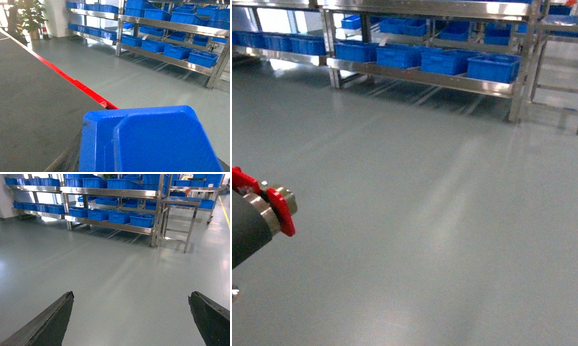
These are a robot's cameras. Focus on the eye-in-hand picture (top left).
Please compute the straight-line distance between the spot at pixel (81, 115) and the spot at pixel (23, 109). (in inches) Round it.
Approximately 8 in.

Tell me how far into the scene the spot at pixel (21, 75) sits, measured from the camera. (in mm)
Roughly 717 mm.

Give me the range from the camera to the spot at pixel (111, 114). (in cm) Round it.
About 7 cm from the camera.

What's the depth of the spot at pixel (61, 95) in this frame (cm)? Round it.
The spot at pixel (61, 95) sits about 59 cm away.

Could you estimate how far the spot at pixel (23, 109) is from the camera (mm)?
The spot at pixel (23, 109) sits about 502 mm away.

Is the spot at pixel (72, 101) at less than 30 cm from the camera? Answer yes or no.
no

